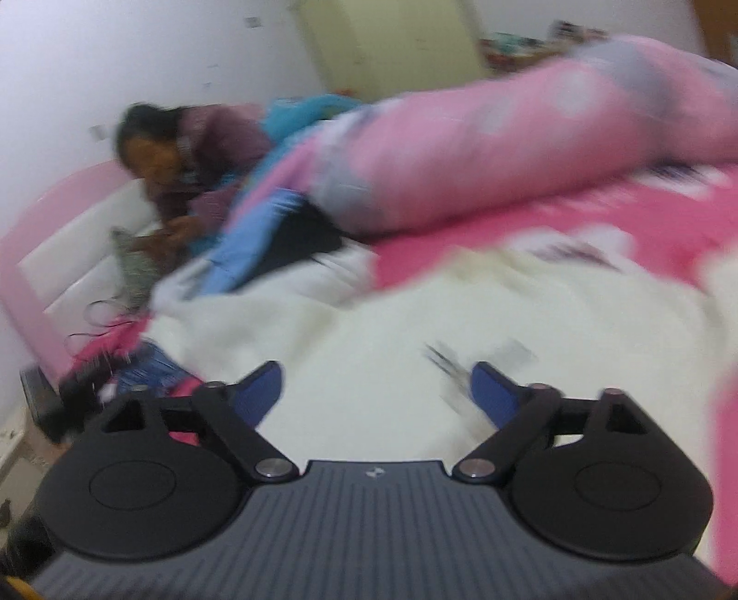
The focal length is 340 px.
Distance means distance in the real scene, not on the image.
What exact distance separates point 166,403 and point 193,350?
17.59 inches

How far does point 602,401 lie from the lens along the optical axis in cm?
7.5

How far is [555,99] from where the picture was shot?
46.1 cm

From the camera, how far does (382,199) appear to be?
1.937 feet

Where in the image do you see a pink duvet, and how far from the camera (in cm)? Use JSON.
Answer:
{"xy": [531, 134], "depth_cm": 48.1}

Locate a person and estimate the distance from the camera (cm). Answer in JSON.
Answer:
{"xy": [185, 153], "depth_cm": 77.9}

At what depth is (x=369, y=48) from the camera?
1.774m

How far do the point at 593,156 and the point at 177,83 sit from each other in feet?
5.622

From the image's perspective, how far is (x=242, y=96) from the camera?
1561 mm

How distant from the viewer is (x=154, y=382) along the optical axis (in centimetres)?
50.2

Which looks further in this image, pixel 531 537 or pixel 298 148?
pixel 298 148

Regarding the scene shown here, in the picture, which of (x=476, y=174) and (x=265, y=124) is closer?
(x=476, y=174)

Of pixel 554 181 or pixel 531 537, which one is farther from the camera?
pixel 554 181

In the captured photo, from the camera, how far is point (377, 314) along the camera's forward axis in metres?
0.453

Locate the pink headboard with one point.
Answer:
(51, 203)

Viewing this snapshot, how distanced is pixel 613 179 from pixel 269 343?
2.125 ft

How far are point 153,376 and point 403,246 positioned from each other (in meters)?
0.515

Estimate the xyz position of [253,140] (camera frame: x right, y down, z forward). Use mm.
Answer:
(-334, -404, 838)

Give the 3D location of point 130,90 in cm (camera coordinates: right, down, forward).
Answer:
(-109.3, -88.0, 104.6)

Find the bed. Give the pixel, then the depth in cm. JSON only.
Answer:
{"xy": [577, 217], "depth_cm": 47.1}

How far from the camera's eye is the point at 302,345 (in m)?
0.454
